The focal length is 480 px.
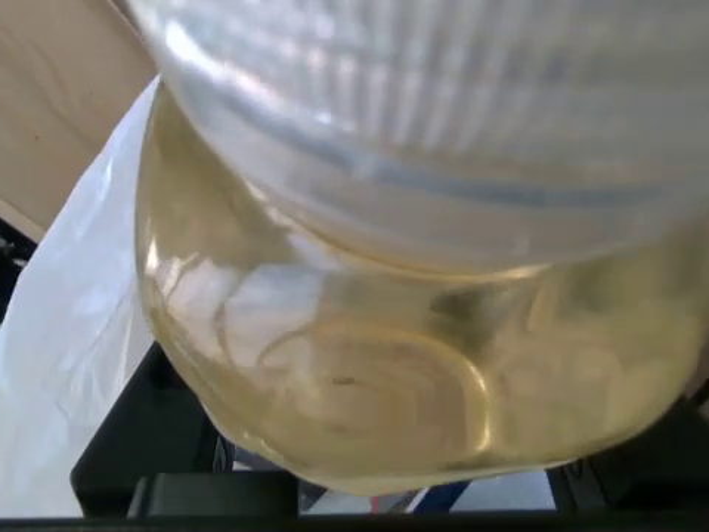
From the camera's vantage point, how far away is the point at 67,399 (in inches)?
9.40

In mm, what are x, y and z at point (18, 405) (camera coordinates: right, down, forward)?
(-176, 73, 242)

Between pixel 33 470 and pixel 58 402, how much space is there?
0.128 feet

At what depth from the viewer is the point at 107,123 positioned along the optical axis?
0.563 meters

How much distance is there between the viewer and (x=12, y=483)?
0.240 m

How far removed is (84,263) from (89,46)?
1.366ft

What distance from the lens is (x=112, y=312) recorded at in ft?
0.762

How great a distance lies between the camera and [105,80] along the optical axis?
54.2cm

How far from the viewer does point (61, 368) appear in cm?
23.4

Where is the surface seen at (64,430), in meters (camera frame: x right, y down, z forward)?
(-0.148, 0.084, 0.238)

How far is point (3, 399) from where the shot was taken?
9.31 inches

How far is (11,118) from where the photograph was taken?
0.510m

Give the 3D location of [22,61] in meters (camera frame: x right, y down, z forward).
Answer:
(-0.354, -0.219, 0.493)

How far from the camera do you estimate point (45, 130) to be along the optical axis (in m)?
0.533

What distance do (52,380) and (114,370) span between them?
0.095ft
